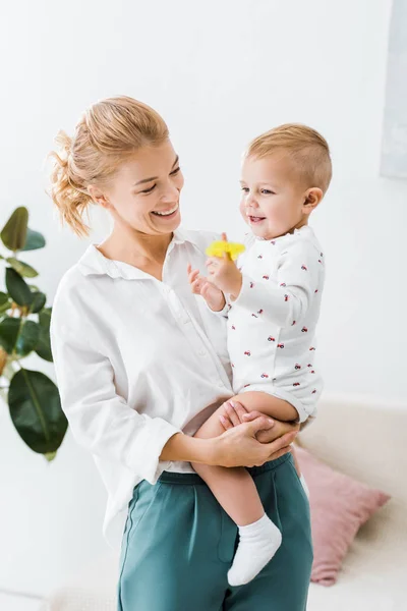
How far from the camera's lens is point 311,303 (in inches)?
56.9

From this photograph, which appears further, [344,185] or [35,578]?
[35,578]

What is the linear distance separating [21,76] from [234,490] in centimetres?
207

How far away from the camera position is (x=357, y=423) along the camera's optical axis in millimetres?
2674

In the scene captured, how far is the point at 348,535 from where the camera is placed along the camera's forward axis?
8.20 ft

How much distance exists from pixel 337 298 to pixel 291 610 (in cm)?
143

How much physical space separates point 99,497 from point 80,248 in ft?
3.21

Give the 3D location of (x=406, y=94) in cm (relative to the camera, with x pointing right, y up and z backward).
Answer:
(65, 67, -255)

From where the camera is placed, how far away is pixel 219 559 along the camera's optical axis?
1.44m

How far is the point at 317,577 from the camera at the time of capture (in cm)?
237

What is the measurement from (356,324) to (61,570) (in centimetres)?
154

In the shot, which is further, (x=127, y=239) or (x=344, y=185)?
(x=344, y=185)

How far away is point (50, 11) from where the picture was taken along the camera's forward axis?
2.87 meters

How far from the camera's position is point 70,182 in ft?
5.00

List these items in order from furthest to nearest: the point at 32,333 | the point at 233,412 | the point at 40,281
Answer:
the point at 40,281 > the point at 32,333 > the point at 233,412

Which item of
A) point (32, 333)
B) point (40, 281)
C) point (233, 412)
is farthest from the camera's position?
point (40, 281)

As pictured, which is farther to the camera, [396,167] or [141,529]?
[396,167]

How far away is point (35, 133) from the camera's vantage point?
2.98 meters

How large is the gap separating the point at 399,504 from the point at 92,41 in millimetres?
1914

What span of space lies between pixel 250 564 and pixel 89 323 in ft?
1.67

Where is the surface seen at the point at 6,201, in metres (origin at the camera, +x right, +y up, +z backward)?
(-0.75, 0.40, -3.04)

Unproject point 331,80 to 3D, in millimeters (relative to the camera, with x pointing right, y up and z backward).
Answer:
(418, 734, -2617)

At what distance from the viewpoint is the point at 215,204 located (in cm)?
284
